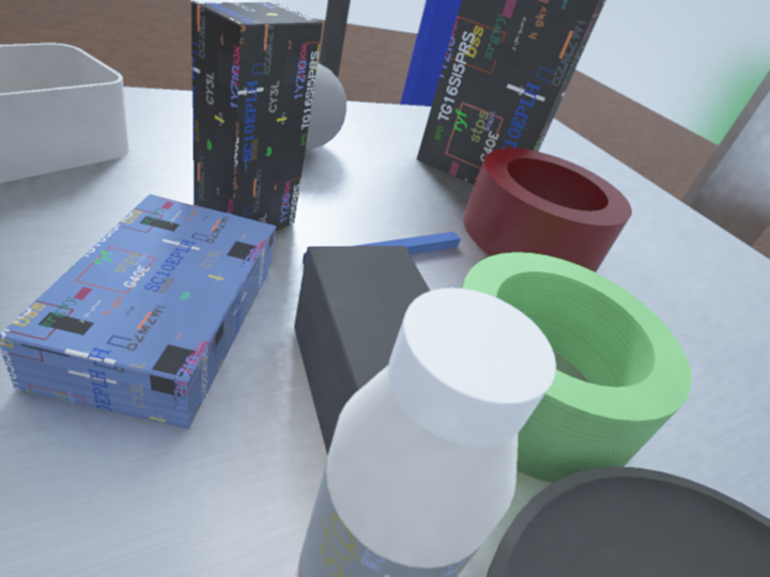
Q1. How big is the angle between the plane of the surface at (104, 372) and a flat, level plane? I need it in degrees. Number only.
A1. 90

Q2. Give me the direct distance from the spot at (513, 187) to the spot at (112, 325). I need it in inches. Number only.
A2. 10

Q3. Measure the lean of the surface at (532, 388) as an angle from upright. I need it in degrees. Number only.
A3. 90

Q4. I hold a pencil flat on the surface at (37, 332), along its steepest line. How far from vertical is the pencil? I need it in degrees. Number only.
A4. 90

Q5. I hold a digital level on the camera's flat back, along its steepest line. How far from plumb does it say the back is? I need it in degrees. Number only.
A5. 38

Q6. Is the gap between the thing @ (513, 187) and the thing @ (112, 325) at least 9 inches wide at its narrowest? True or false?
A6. false

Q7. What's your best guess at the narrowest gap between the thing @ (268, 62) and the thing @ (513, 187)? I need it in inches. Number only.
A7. 5

